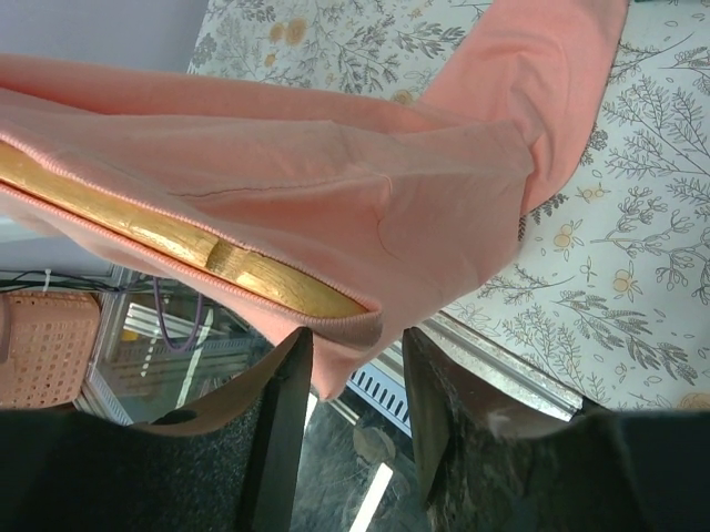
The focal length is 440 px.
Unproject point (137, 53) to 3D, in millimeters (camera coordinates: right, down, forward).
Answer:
(-374, -366, 723)

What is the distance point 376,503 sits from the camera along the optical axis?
46.4 cm

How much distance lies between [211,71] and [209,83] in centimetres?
53.2

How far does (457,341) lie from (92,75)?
354 mm

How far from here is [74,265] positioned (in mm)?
806

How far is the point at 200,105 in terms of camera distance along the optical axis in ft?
0.789

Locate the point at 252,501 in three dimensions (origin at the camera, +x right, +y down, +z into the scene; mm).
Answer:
(-16, 36, 66)

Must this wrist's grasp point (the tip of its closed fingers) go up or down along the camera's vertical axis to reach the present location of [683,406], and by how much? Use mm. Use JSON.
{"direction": "down", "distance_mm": 82}

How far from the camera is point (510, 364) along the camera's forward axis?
0.394 m

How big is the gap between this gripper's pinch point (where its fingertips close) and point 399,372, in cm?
32.5

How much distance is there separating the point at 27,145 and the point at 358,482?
0.453m

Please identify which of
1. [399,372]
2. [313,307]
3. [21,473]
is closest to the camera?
[21,473]

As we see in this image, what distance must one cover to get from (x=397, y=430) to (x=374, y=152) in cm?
31.4

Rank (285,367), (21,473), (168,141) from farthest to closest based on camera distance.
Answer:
(168,141)
(285,367)
(21,473)

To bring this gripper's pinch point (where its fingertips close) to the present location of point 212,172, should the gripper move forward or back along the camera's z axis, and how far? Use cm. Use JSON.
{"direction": "forward", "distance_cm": 4.1}

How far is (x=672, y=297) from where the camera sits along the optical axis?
32.6 centimetres

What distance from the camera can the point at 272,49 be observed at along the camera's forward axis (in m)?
0.618

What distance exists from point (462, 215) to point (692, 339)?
0.199m

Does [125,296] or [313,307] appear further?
[125,296]

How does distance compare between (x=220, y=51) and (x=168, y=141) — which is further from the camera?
(x=220, y=51)

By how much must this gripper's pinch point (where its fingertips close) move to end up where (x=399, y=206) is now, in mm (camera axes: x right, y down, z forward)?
(24, -55, 96)

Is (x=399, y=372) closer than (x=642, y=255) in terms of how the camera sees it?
No

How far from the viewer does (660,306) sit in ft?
1.083

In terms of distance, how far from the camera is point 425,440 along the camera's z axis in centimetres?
9.4

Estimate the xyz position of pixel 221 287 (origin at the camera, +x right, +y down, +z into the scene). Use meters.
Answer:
(-0.045, 0.005, 0.141)

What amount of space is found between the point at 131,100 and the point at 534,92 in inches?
13.25

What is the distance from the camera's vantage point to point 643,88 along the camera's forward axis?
34.5cm
